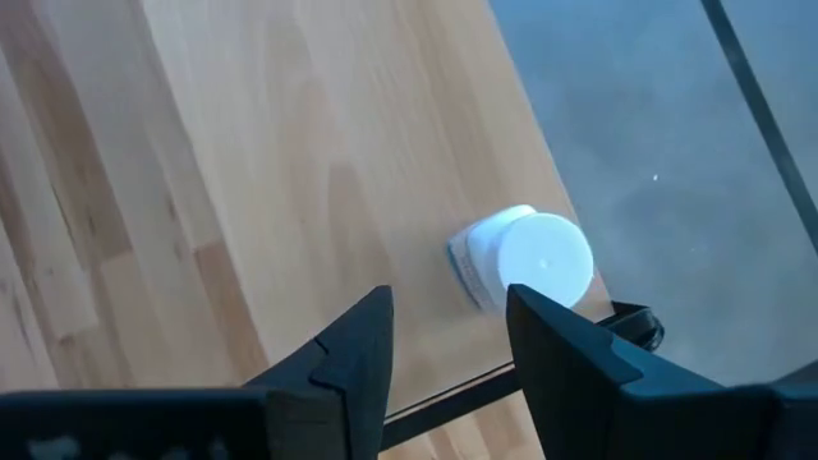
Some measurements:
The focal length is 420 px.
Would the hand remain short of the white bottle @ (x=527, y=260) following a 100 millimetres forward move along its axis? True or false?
False.

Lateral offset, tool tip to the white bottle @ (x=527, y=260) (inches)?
For the white bottle @ (x=527, y=260): 1.2 inches to the right.

